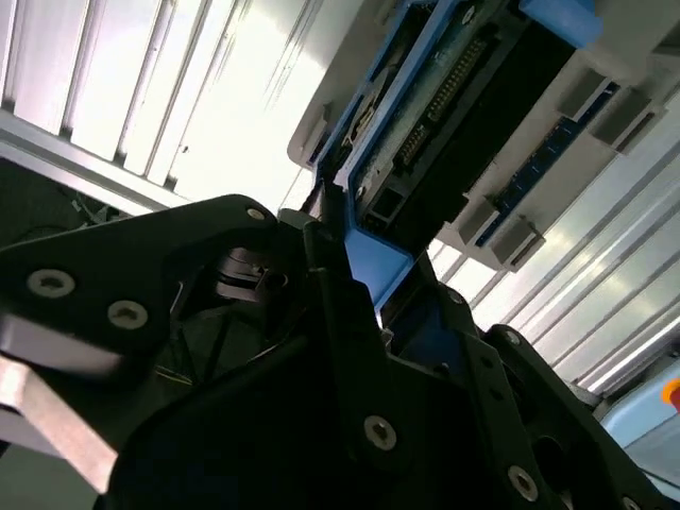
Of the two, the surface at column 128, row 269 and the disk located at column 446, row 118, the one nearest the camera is the surface at column 128, row 269.
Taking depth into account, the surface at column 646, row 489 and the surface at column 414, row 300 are 0.069 m apart.
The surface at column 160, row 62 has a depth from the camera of 0.282 m.
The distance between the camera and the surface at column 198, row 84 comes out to 0.290 m.
